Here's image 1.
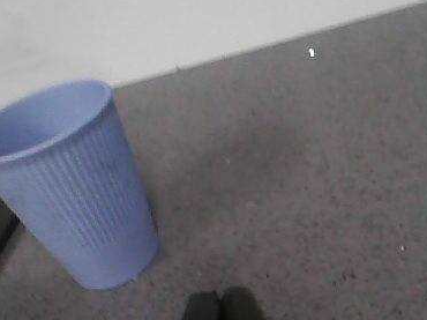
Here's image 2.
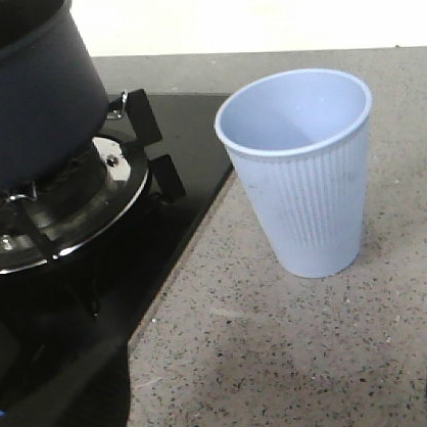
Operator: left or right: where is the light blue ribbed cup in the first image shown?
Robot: left
